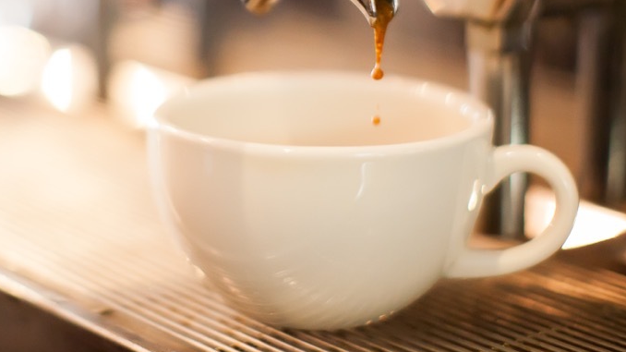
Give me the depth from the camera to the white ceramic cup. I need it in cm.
45.2 centimetres
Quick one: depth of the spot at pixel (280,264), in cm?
45.9 centimetres
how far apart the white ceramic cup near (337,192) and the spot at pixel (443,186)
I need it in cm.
3.0 centimetres
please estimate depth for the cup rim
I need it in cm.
45.2 centimetres
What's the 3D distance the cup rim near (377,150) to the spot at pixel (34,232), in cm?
16.4 centimetres
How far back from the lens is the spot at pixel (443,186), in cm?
46.1 centimetres
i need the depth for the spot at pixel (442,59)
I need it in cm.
65.3 centimetres
